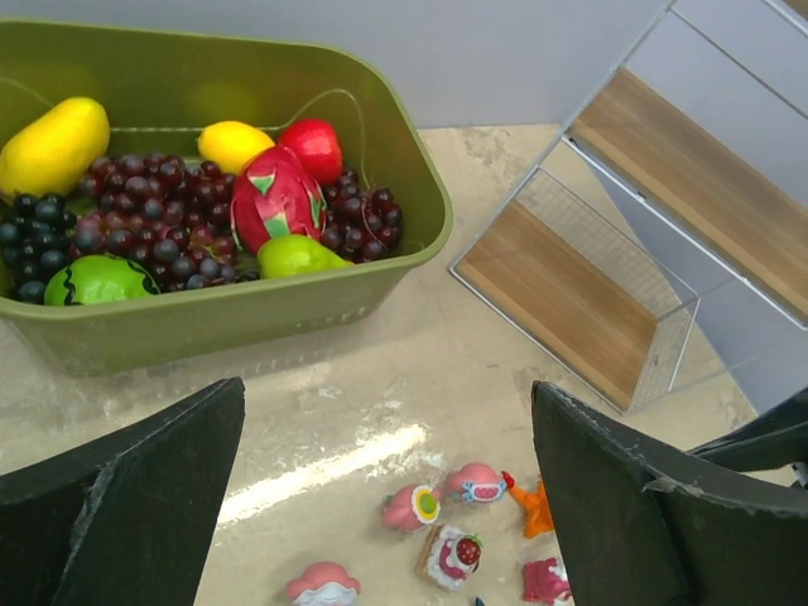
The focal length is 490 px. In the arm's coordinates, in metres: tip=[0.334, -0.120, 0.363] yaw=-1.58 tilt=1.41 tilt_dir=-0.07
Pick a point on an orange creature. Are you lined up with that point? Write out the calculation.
Orange creature: pixel (534, 504)
Going straight down, the gripper lands at: (261, 535)
Gap right in the image ≈ 0.272 m
Gap up in the image ≈ 0.038 m
Image right, in the arm's axes = (cos(yaw), sin(yaw)) = (cos(-1.58), sin(-1.58)) = (-0.009, -1.000)
Image up, in the arm's axes = (-sin(yaw), cos(yaw)) = (1.000, -0.009)
Move = gap right * image right + gap up * image up = 0.272 * (-0.009, -1.000) + 0.038 * (1.000, -0.009) = (0.036, -0.272) m
New position = tip + move = (0.334, -0.120) + (0.036, -0.272) = (0.370, -0.392) m
Length of the move = sqrt(0.036^2 + (-0.272)^2) = 0.274 m
Lined up (within 0.02 m)? 0.274 >= 0.02, so no
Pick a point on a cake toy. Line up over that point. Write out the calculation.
Cake toy: pixel (450, 556)
Going straight down, the gripper lands at: (261, 535)
Gap right in the image ≈ 0.158 m
Gap up in the image ≈ -0.017 m
Image right, in the arm's axes = (cos(yaw), sin(yaw)) = (cos(-1.58), sin(-1.58)) = (-0.009, -1.000)
Image up, in the arm's axes = (-sin(yaw), cos(yaw)) = (1.000, -0.009)
Move = gap right * image right + gap up * image up = 0.158 * (-0.009, -1.000) + (-0.017) * (1.000, -0.009) = (-0.018, -0.158) m
New position = tip + move = (0.334, -0.120) + (-0.018, -0.158) = (0.316, -0.278) m
Length of the move = sqrt((-0.018)^2 + (-0.158)^2) = 0.159 m
Lined up before the move (within 0.02 m)? 0.159 >= 0.02, so no
